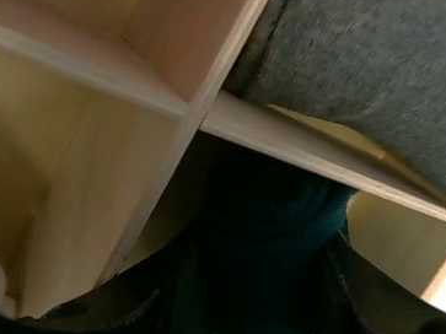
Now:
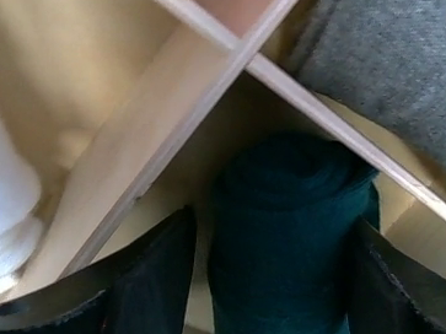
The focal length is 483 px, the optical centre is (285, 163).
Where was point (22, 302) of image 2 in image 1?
on the gripper
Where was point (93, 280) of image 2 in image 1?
on the gripper
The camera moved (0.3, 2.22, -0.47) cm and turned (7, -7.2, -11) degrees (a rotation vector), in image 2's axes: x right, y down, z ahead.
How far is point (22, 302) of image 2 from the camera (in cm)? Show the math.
Same point in image 1: it moves with the camera, so can't triangulate
Estimated depth ≈ 7.7 cm
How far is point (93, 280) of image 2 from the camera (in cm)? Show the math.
Same point in image 1: it moves with the camera, so can't triangulate
Estimated depth ≈ 8.8 cm
